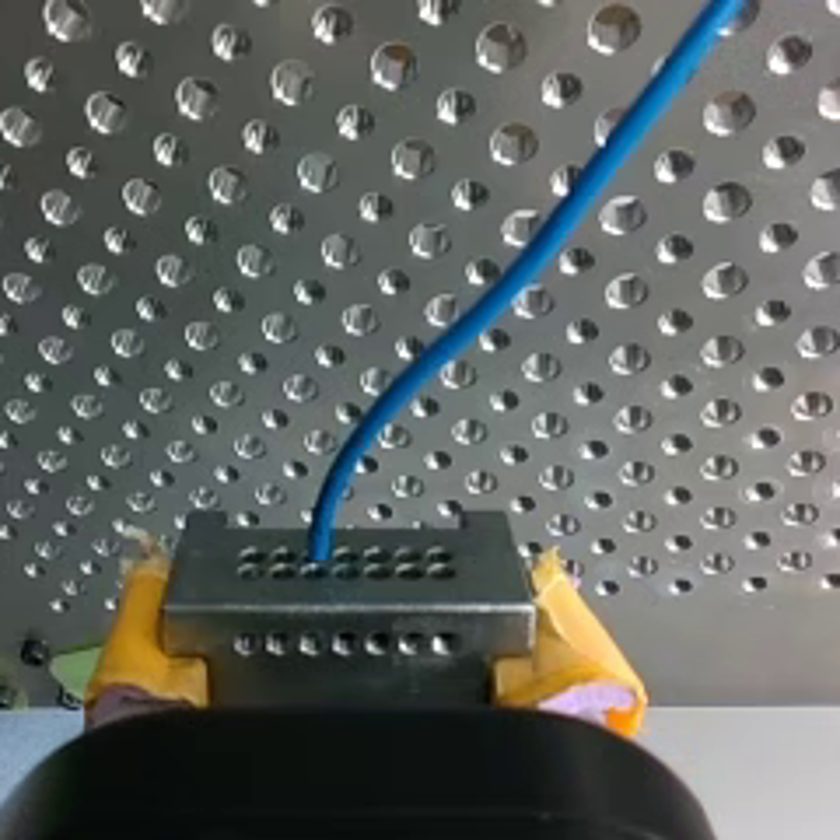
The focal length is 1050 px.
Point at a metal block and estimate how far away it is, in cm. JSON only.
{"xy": [369, 628], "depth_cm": 11.6}
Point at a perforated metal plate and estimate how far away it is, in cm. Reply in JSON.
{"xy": [71, 236], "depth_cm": 24.4}
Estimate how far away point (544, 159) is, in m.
0.214
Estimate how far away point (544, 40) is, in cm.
19.7
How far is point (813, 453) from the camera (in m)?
0.269
